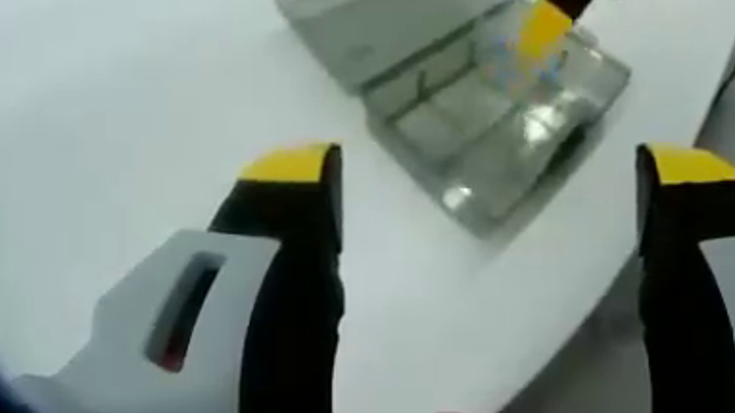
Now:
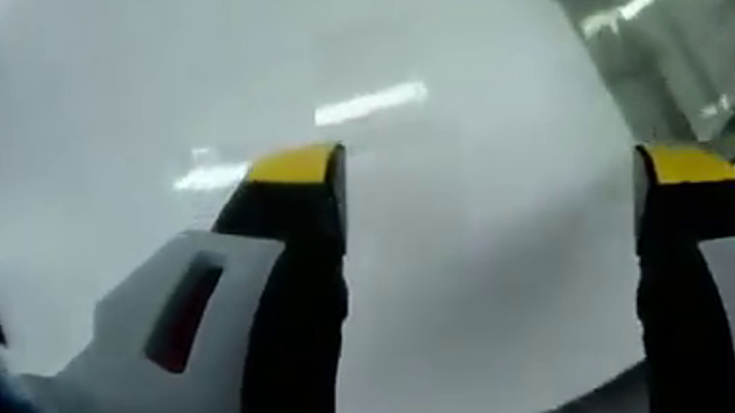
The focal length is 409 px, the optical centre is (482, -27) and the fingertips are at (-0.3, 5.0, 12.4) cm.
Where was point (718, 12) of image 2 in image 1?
[501, 119]
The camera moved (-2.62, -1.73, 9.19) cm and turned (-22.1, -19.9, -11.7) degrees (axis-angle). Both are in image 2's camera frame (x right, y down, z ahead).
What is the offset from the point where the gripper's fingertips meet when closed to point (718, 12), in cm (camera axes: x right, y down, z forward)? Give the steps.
In image 1: (501, 119)
Lens distortion: too large to triangulate
Depth by eye ≈ 20.4 cm
Right of the camera ≈ 13.4 cm
Down from the camera ≈ 2.2 cm
Offset = (right, down, depth) - fingertips = (13.4, 2.2, 20.4) - (-0.3, 5.0, 12.4) = (13.7, -2.8, 8.0) cm
Between the fingers? no
